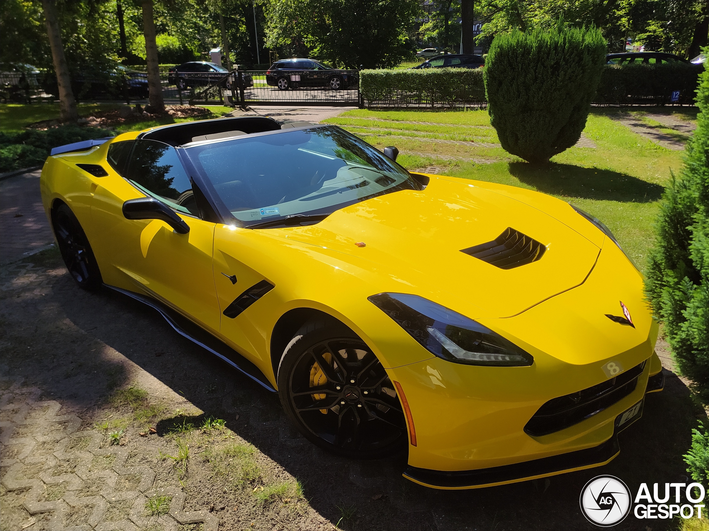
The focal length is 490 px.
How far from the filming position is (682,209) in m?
2.08

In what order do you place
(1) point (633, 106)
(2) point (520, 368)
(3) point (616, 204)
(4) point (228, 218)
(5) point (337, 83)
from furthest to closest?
(5) point (337, 83)
(1) point (633, 106)
(3) point (616, 204)
(4) point (228, 218)
(2) point (520, 368)

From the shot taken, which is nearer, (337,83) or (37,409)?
(37,409)

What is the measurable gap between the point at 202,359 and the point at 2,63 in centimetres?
2071

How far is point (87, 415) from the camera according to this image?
282cm

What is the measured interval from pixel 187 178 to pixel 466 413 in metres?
2.19

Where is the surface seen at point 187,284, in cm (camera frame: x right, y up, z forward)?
(-100, -11, 294)

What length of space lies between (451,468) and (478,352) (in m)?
0.49

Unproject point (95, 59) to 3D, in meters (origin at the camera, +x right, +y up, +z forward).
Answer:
(-10.18, 8.11, 19.27)

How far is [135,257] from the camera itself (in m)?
3.40

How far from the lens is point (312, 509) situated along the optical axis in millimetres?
2201

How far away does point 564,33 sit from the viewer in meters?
7.14

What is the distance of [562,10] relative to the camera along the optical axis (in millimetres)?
21953

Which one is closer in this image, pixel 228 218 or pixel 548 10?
pixel 228 218

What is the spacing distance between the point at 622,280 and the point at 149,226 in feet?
9.24

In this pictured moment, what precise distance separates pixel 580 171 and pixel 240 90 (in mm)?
14999

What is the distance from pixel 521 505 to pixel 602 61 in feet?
23.5

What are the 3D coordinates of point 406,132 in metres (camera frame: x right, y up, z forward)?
(1.31, 3.35, 12.30)

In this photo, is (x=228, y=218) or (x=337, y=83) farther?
(x=337, y=83)

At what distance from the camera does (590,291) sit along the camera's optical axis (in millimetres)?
2332

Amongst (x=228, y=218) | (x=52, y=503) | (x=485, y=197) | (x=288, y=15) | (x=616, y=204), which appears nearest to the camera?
(x=52, y=503)

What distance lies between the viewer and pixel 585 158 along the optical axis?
9.02m

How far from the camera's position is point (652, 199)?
6.64 m
